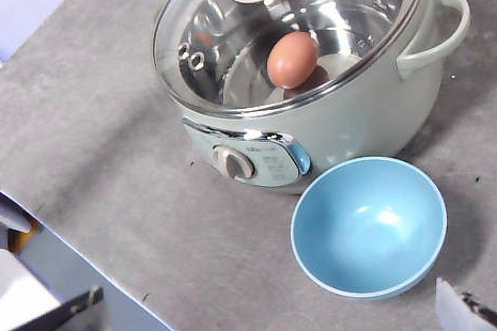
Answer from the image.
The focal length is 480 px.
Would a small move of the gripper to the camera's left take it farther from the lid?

Yes

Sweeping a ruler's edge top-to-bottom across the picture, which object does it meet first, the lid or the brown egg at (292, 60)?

The lid

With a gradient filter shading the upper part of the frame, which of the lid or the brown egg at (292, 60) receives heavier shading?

The lid

